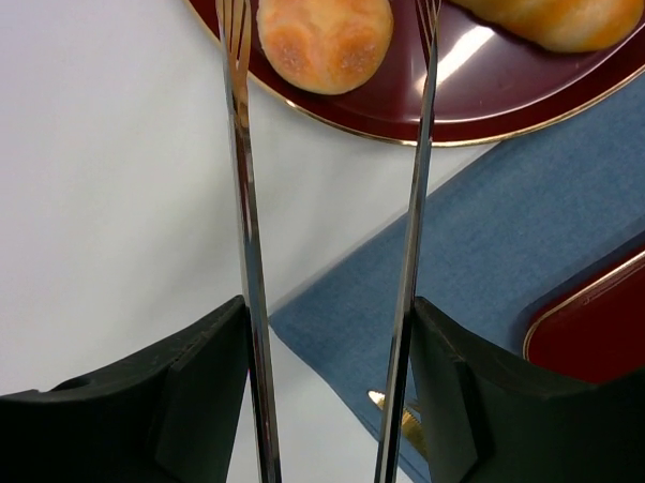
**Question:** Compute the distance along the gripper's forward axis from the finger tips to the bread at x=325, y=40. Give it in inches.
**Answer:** 4.8

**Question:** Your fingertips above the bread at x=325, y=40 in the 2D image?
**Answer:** no

